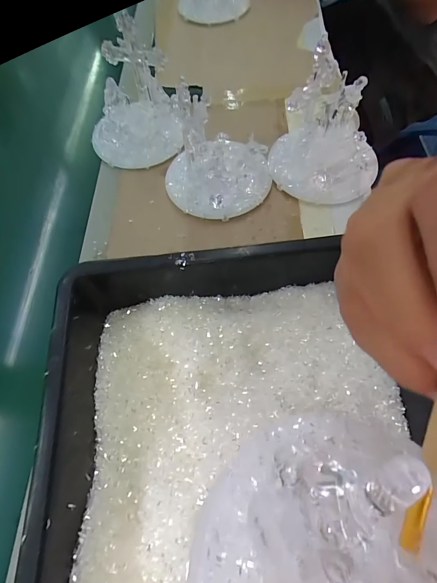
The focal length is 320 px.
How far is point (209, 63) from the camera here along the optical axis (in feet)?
2.224

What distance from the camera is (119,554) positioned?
0.203 metres

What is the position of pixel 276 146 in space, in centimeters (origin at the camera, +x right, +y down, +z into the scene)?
(7.5, -18.7, 42.1)

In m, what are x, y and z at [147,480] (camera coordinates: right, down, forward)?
(-0.050, 0.134, 0.229)

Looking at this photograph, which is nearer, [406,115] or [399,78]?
[399,78]

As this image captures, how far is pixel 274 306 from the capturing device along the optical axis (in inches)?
11.56

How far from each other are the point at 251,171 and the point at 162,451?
0.315m

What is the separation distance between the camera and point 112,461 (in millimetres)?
247

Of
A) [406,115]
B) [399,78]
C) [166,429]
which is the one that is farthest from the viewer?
[406,115]

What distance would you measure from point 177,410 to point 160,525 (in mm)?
79

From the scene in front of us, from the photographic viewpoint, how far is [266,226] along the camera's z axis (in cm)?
38.1

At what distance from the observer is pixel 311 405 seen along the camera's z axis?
26.4 cm

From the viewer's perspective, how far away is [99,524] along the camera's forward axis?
218mm

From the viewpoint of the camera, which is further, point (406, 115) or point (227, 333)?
point (406, 115)

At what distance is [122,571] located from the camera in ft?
0.651

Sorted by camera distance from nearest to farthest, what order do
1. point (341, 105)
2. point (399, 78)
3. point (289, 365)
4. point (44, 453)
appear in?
1. point (44, 453)
2. point (289, 365)
3. point (341, 105)
4. point (399, 78)

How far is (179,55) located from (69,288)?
68.1cm

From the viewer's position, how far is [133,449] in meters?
0.247

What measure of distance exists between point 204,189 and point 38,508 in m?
0.323

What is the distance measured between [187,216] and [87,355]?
0.196m

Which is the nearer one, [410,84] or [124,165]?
[124,165]

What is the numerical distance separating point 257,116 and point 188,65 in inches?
15.06

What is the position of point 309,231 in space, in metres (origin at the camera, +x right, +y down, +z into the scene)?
(0.107, -0.070, 0.382)
